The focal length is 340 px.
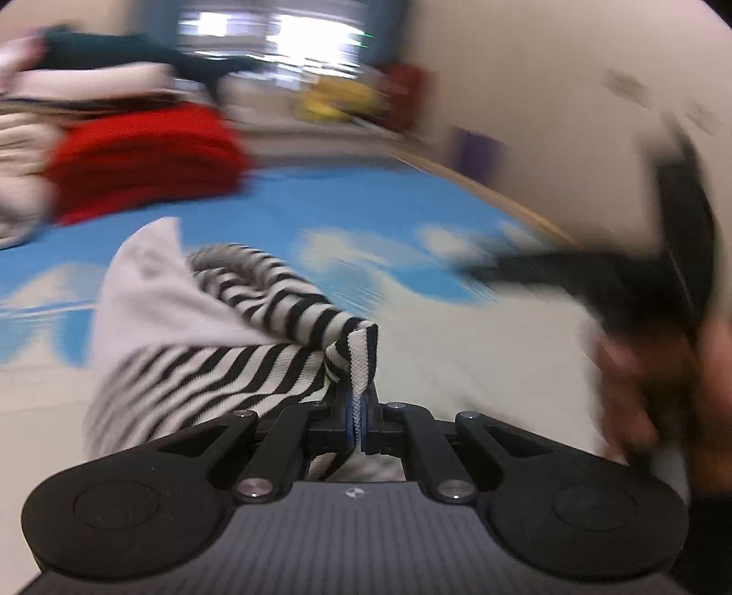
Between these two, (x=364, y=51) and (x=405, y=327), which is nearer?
(x=405, y=327)

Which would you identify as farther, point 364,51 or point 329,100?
point 364,51

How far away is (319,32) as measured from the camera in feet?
5.367

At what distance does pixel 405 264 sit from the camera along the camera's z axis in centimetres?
63.1

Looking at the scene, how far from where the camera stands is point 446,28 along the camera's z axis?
125.4 cm

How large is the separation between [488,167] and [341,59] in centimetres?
115.6

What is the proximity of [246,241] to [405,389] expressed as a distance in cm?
43.7

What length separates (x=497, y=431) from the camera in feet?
0.275

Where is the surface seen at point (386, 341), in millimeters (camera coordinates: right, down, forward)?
(36, 45, 446)

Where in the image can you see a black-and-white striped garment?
(238, 366)

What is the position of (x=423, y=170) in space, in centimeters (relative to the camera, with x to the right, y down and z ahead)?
(27.6, -58.7, 135.9)

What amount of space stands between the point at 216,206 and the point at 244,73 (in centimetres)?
44.4

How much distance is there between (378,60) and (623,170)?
147.7 centimetres

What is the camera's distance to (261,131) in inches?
47.18

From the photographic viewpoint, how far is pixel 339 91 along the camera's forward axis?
4.345 feet

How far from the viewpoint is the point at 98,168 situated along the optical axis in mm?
599

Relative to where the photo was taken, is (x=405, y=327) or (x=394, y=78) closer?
(x=405, y=327)

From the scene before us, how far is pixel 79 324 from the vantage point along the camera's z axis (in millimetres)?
377
